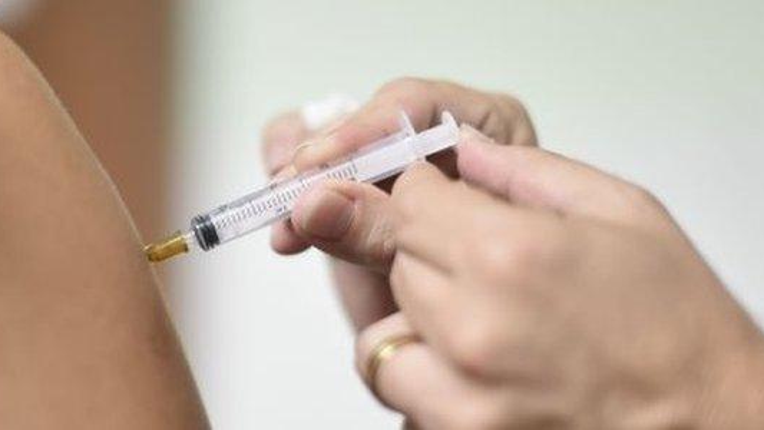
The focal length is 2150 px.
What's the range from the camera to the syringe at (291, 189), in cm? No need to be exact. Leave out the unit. 73
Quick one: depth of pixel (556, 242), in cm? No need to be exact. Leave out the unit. 65
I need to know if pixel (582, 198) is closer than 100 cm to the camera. Yes.
